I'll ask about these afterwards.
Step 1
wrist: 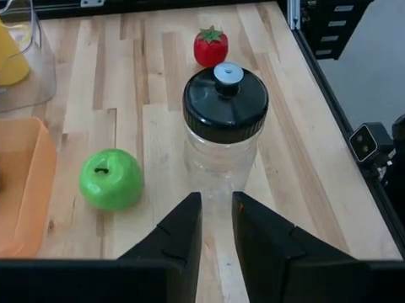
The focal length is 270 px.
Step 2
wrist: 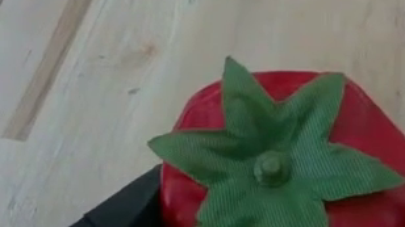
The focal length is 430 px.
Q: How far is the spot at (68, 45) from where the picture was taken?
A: 185 mm
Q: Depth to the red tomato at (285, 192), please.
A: 79 mm
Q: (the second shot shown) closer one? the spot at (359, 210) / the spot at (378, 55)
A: The spot at (359, 210)
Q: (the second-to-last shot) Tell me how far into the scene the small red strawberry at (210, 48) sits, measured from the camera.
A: 477 mm
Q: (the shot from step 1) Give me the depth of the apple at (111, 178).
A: 321 mm
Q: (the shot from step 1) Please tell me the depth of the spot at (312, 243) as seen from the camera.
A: 66 mm
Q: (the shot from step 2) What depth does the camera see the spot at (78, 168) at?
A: 157 mm
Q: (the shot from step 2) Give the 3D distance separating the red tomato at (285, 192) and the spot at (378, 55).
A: 100 mm
